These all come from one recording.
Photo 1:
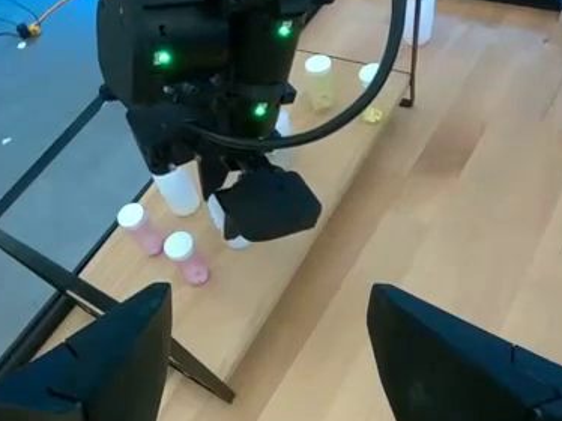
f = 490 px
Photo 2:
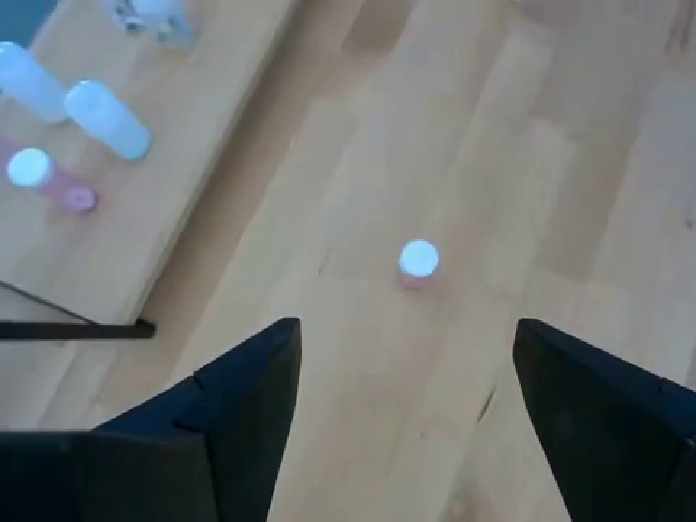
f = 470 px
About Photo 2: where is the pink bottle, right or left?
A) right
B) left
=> B
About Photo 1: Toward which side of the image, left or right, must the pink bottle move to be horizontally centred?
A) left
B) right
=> B
